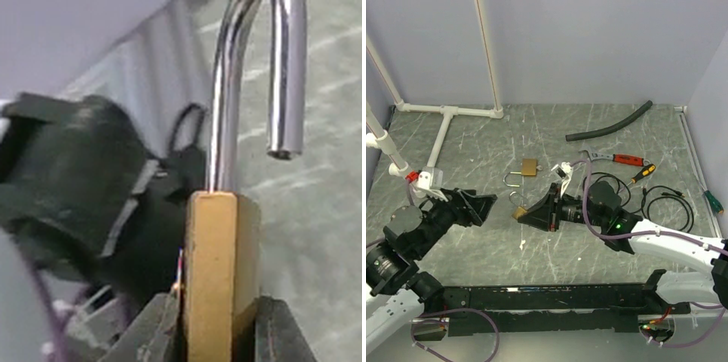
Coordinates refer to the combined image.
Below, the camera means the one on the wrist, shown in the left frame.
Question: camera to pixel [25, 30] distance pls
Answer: approx. 28.5 inches

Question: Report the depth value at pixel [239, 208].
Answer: approx. 5.0 inches

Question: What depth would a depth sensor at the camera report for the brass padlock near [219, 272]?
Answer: approx. 4.9 inches

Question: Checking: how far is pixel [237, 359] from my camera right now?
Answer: approx. 4.9 inches

